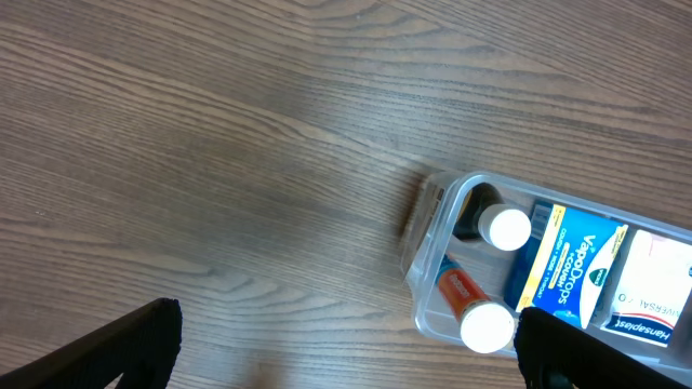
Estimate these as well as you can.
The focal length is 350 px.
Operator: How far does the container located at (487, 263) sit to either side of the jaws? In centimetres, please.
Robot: Right: 14.7 cm
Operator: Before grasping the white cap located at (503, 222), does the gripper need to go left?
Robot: No
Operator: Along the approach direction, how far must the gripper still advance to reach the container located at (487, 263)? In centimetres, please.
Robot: 22.9 cm
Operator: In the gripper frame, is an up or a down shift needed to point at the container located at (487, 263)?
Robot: Down
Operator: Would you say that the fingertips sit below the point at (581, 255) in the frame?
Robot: Yes
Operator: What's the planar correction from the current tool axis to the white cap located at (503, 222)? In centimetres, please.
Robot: Right: 10.6 cm and down: 4.8 cm
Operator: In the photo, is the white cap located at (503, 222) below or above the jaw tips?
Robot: Above
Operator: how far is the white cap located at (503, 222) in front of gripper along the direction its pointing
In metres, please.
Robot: 0.135 m
